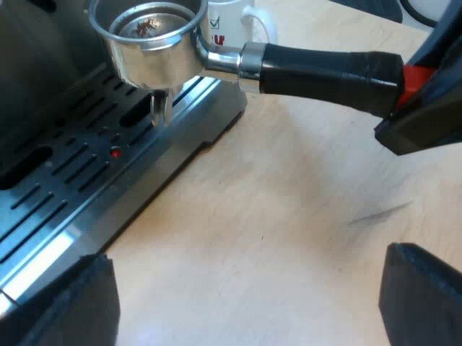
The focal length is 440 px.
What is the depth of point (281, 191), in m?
0.434
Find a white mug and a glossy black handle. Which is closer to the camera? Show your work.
White mug: at (232, 17), depth ≈ 47.8 cm
Glossy black handle: at (363, 82), depth ≈ 21.7 cm
Comparison: 21.7 < 47.8
Answer: glossy black handle
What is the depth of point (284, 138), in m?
0.478
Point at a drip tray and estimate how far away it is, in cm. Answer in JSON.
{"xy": [82, 167], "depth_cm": 37.8}
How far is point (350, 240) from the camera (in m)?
0.400
